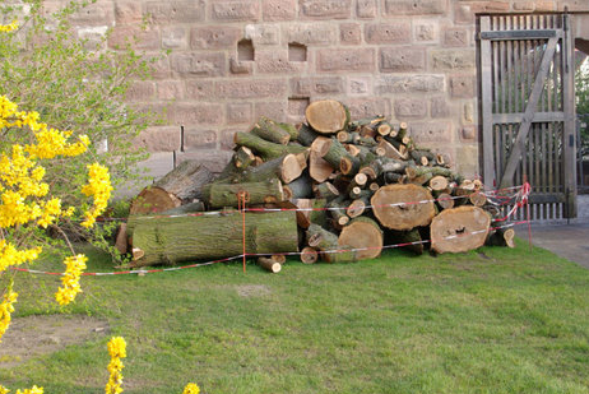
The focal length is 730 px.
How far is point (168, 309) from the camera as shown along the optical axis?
17.7ft

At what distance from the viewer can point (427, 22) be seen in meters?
9.25

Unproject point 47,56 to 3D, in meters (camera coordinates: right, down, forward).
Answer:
(-2.09, -1.19, 6.25)

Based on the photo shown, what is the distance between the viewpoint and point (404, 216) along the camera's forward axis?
7026mm

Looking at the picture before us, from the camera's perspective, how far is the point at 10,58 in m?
6.96

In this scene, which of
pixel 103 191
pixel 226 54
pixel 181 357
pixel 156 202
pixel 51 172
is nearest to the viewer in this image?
pixel 103 191

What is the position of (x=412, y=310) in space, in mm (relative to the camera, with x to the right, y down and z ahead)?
(828, 794, 5110)

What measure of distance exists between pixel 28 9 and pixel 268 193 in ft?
14.6

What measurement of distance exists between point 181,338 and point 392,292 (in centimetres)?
184

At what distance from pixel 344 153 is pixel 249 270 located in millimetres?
1538

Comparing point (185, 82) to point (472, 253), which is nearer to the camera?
point (472, 253)

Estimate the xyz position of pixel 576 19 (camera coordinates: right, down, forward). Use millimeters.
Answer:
(3719, -2334, 9402)

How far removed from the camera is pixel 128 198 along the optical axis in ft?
28.3

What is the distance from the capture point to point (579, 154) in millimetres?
16786

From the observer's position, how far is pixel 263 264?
684cm

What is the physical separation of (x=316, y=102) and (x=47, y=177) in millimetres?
3363

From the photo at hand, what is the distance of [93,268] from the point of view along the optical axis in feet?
23.1

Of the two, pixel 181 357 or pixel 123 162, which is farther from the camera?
pixel 123 162

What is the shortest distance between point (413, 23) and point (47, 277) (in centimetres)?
548

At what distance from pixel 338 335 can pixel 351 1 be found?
5.78 metres

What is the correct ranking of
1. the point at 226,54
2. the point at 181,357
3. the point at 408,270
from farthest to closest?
the point at 226,54 → the point at 408,270 → the point at 181,357

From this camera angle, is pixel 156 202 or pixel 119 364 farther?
pixel 156 202

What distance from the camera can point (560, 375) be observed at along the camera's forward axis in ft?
12.2
